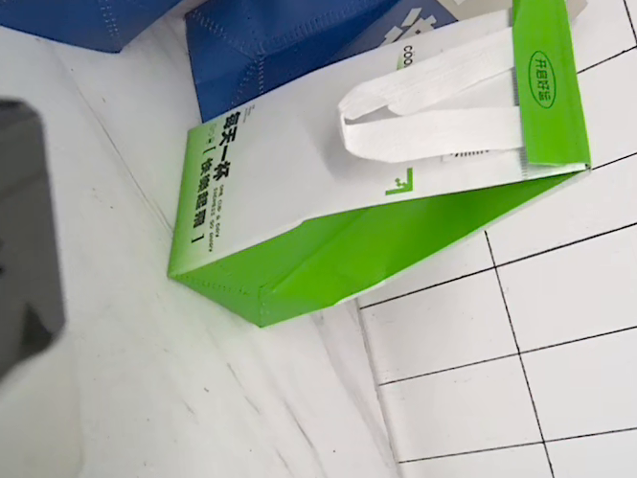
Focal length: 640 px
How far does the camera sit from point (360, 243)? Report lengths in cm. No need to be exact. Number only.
41
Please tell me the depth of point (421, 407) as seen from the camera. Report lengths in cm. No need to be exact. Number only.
65
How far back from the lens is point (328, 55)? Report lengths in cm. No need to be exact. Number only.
47
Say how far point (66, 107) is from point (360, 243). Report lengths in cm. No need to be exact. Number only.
21
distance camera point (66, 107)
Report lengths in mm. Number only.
417
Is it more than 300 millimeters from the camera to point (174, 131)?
Yes.
